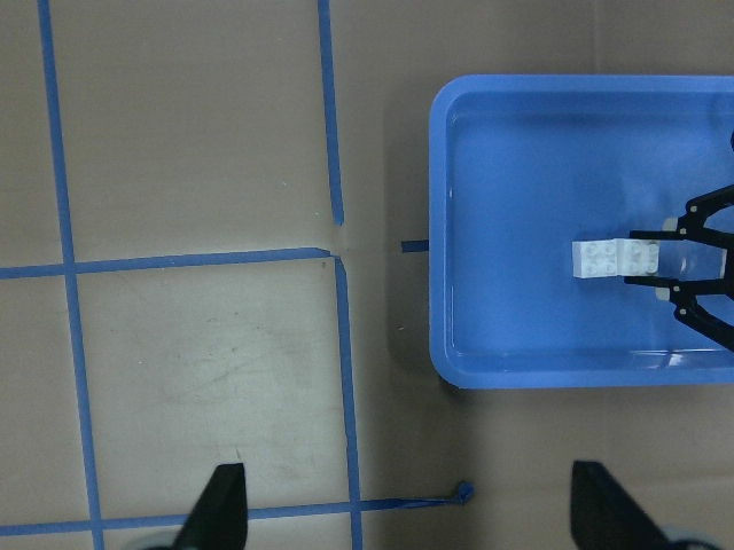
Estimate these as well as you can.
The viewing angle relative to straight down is 5°.
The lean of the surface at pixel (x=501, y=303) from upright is 89°.
